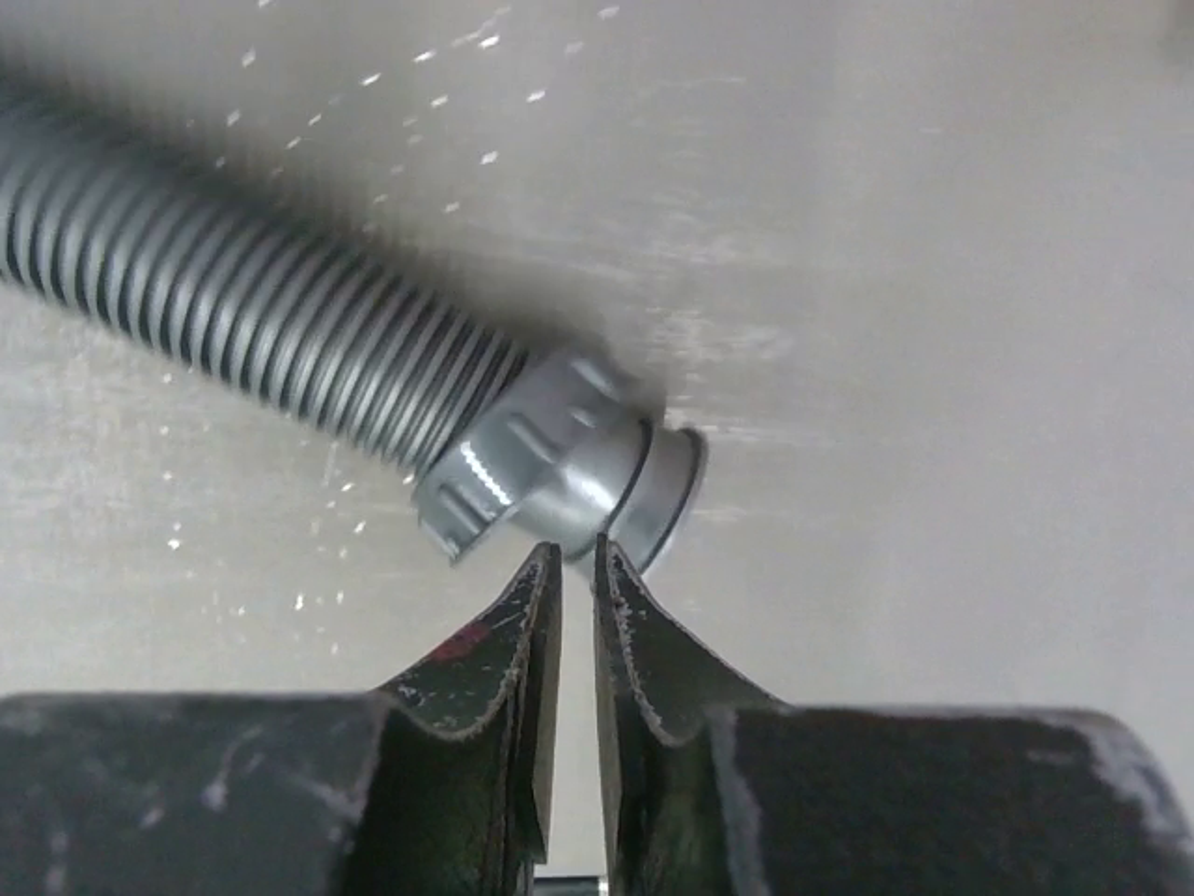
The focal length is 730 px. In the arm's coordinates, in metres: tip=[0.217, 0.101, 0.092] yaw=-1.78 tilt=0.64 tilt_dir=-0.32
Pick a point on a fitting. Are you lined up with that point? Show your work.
Fitting: pixel (562, 458)
Where the gripper would land, going straight down: (567, 489)
Gap right in the picture ≈ -0.001 m
Gap up in the picture ≈ 0.009 m
Picture right, in the arm's axes = (cos(yaw), sin(yaw)) = (cos(-1.78), sin(-1.78)) = (-0.208, -0.978)
Picture up, in the arm's axes = (-sin(yaw), cos(yaw)) = (0.978, -0.208)
Move = gap right × picture right + gap up × picture up = -0.001 × (-0.208, -0.978) + 0.009 × (0.978, -0.208) = (0.009, -0.001) m
Target = tip + move = (0.217, 0.101) + (0.009, -0.001) = (0.226, 0.100) m
Distance to move = √(0.009² + (-0.001)²) = 0.009 m
Lined up (within 0.02 m)? 0.009 < 0.02, so yes
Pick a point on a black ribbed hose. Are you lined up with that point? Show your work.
Black ribbed hose: pixel (125, 234)
Where the gripper would land, going straight down: (567, 489)
Gap right in the picture ≈ -0.104 m
Gap up in the picture ≈ 0.065 m
Picture right, in the arm's axes = (cos(yaw), sin(yaw)) = (cos(-1.78), sin(-1.78)) = (-0.208, -0.978)
Picture up, in the arm's axes = (-sin(yaw), cos(yaw)) = (0.978, -0.208)
Move = gap right × picture right + gap up × picture up = -0.104 × (-0.208, -0.978) + 0.065 × (0.978, -0.208) = (0.085, 0.088) m
Target = tip + move = (0.217, 0.101) + (0.085, 0.088) = (0.302, 0.189) m
Distance to move = √(0.085² + 0.088²) = 0.122 m
Lined up (within 0.02 m)? 0.122 ≥ 0.02, so no
